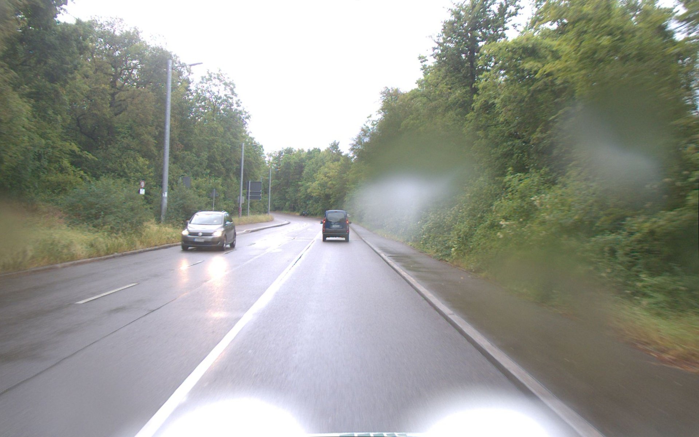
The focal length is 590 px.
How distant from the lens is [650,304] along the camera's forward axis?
302 inches

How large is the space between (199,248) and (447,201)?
34.1ft

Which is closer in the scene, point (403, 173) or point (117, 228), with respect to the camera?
point (117, 228)

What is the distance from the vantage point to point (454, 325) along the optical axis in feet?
27.2

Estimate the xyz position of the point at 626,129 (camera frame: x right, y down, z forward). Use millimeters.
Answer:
(4884, -1471, 10603)

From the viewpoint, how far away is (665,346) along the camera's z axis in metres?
6.54

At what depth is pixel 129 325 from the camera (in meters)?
7.86

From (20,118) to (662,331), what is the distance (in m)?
13.5

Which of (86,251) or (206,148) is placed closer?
(86,251)

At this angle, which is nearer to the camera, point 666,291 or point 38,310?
point 666,291

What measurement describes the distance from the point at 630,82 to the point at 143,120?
43762 millimetres

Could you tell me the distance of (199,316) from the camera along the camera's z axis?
346 inches

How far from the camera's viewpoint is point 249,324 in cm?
813

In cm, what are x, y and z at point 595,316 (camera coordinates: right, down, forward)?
(345, 139, 844)

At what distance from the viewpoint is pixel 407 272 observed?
48.2 ft

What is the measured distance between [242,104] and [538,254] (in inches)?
2646

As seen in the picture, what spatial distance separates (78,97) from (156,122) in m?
8.11

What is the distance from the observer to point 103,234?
2042 centimetres

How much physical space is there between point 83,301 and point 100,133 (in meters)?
45.6

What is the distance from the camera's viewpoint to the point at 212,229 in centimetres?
2435

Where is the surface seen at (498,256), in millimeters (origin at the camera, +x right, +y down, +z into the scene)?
(3468, 970, 14261)

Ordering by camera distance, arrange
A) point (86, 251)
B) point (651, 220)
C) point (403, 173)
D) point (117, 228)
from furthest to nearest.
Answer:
1. point (403, 173)
2. point (117, 228)
3. point (86, 251)
4. point (651, 220)

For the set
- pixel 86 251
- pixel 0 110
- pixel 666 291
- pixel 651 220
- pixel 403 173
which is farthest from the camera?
pixel 403 173
